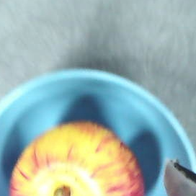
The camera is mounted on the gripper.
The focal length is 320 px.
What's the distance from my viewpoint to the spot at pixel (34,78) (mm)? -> 226 mm
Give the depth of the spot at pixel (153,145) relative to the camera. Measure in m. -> 0.204 m
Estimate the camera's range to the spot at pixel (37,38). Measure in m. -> 0.225 m
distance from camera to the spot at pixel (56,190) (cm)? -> 16.4 cm
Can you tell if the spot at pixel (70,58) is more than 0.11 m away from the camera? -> yes
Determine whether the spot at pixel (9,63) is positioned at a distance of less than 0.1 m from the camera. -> no
